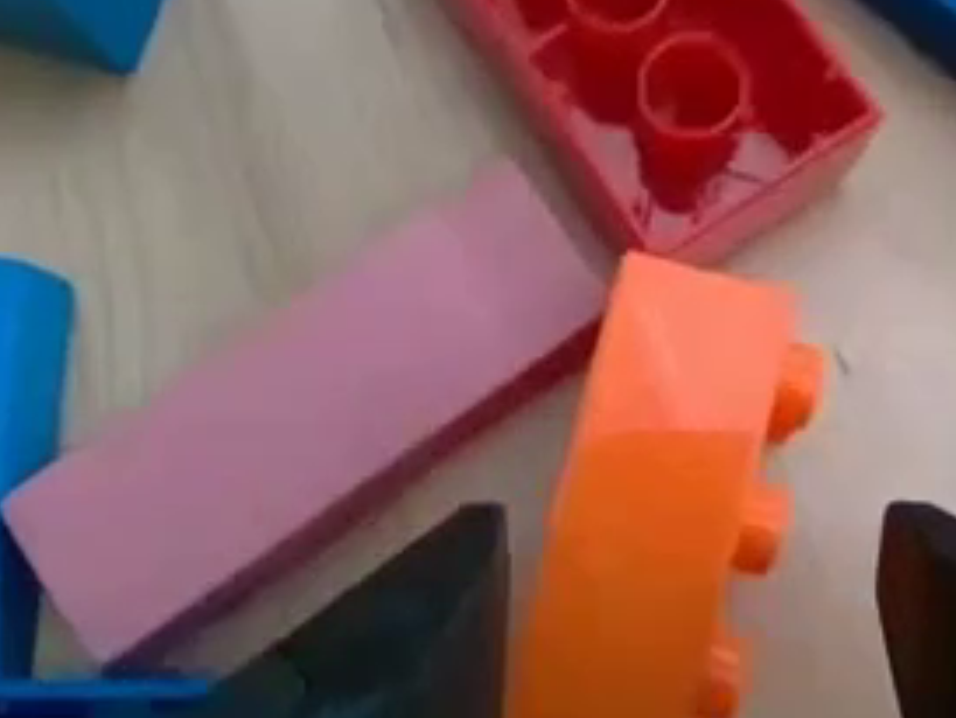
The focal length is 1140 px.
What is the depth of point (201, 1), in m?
0.16
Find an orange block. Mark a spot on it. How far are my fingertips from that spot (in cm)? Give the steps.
Where the fingertips would meet: pixel (702, 563), depth ≈ 10.9 cm
Orange block: pixel (653, 583), depth ≈ 11.3 cm
Forward = object depth − fingertip depth = 11.3 − 10.9 = 0.4 cm
Right of the fingertips ≈ -0.5 cm
Down from the fingertips ≈ 0.3 cm
Straight-line distance = √(forward² + right² + down²) = √(0.4² + (-0.5)² + 0.3²) = 0.7 cm
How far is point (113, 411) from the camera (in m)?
0.15
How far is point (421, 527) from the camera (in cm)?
14.6
